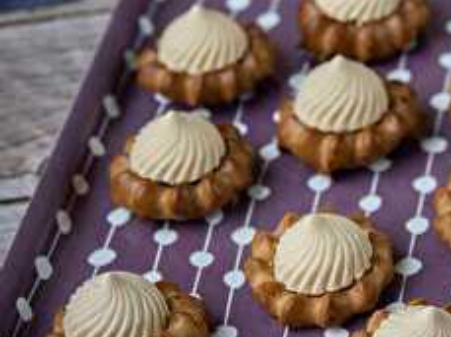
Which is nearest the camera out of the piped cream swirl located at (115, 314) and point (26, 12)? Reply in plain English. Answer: the piped cream swirl located at (115, 314)
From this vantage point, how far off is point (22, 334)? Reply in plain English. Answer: That's 35.5 inches.
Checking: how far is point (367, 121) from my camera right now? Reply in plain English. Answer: Depth: 38.4 inches.
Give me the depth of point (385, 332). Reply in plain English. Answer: About 34.1 inches.
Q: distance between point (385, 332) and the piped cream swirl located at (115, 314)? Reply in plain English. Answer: Estimated: 4.5 inches.
